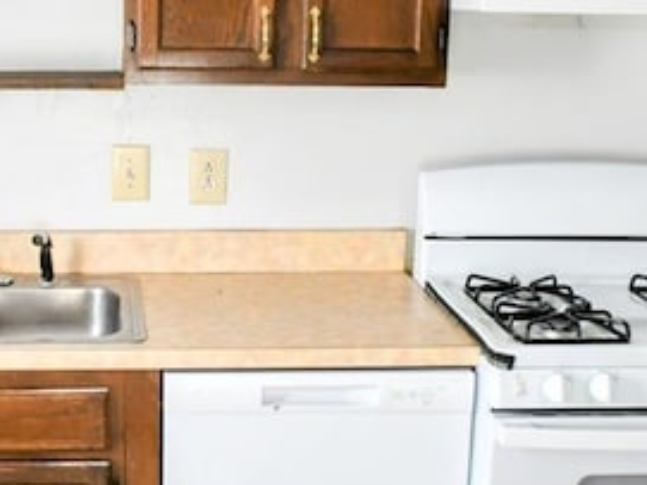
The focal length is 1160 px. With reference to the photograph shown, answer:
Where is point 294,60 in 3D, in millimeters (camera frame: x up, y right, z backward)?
(354, -57, -2276)

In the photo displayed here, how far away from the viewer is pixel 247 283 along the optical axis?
2560mm

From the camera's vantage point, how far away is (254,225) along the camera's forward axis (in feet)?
8.68

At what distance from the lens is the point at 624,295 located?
2594mm

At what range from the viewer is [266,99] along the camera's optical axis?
259 centimetres

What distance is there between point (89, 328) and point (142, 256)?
0.22 meters

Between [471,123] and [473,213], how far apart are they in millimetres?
221

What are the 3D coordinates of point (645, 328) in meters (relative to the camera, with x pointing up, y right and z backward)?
(-0.16, 0.61, -2.34)

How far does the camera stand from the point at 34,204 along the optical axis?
2541mm

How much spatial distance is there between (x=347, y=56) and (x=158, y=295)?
63 centimetres

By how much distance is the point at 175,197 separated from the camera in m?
2.60

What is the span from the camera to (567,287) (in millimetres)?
2547

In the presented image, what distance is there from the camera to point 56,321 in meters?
2.49

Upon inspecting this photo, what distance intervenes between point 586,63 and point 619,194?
1.00 feet

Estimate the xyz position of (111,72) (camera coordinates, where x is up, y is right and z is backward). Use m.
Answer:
(0.37, -0.46, -2.48)

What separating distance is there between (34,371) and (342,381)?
56 centimetres

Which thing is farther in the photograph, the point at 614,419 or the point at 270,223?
the point at 270,223

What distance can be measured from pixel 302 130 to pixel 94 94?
47cm

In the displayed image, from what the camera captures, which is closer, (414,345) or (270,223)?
(414,345)

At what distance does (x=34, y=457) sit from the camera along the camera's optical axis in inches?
81.9
